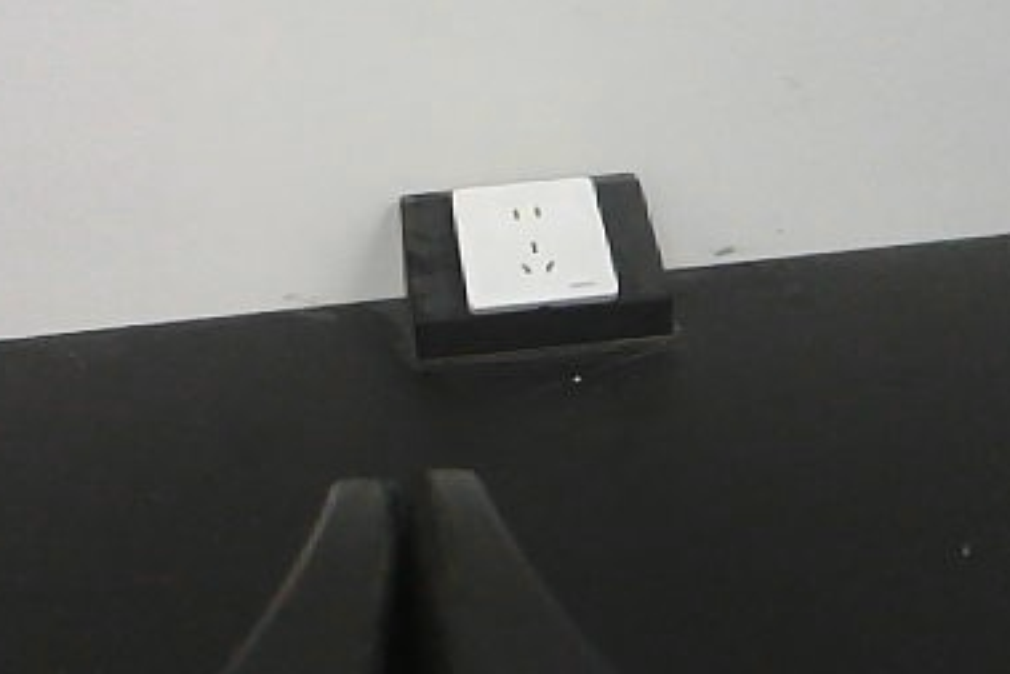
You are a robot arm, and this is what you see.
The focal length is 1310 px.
**To grasp the white wall socket, what opening width is needed in inches? Round it. Reply in plain English.**
It measures about 3 inches.

